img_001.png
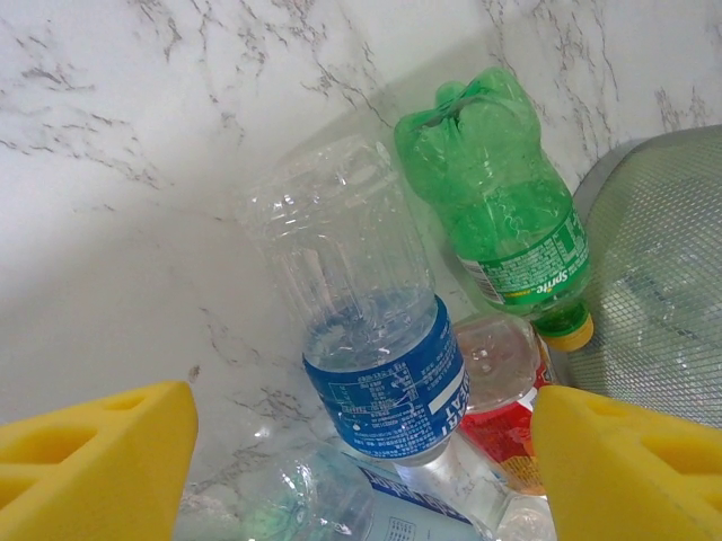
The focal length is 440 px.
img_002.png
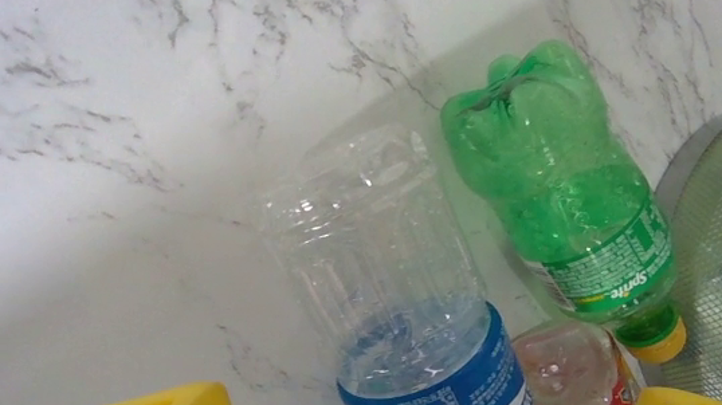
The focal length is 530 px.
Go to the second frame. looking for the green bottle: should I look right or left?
right
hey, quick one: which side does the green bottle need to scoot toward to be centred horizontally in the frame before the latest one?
left
